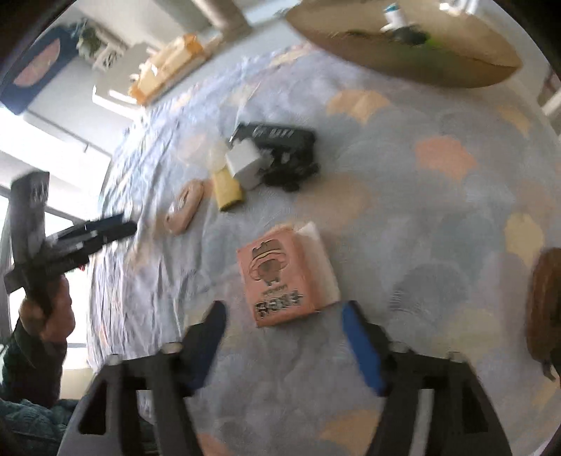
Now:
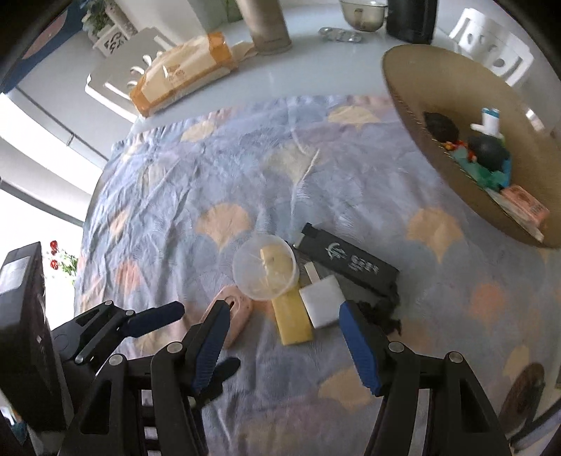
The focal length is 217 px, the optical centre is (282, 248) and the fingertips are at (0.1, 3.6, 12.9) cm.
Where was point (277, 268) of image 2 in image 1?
[218, 155]
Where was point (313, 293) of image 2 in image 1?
[233, 153]
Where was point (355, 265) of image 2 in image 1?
[273, 134]
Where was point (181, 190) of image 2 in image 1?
[167, 140]
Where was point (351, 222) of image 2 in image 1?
[278, 115]
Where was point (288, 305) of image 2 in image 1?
[223, 176]
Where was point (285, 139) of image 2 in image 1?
[237, 85]
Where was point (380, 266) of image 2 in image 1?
[296, 130]
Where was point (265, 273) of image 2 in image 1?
[213, 165]
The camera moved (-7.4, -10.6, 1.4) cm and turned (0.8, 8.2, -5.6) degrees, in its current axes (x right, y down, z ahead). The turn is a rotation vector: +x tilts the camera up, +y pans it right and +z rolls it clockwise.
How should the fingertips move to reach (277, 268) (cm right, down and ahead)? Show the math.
In image 1: (218, 155)
Lens distortion: too large to triangulate
Depth by eye: about 16.3 cm
Right of the camera = (x - centre x) * depth / focal length = (277 - 282) * 16.3 / 217 = -0.4 cm
Down from the camera = (y - centre y) * depth / focal length = (268 - 248) * 16.3 / 217 = 1.5 cm
Offset = (right, down, depth) - fingertips = (-0.4, 1.5, 16.3) - (0.1, 3.6, 12.9) = (-0.5, -2.1, 3.4) cm
Would the fingertips close on that exact spot? no
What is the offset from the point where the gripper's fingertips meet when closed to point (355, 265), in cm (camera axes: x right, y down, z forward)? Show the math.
In image 1: (273, 134)
Lens distortion: too large to triangulate
Depth by eye: about 14.9 cm
Right of the camera: about 5.2 cm
Down from the camera: about 1.2 cm
Offset = (right, down, depth) - fingertips = (5.2, 1.2, 14.9) - (0.1, 3.6, 12.9) = (5.1, -2.4, 2.0) cm
Would the fingertips close on that exact spot? no
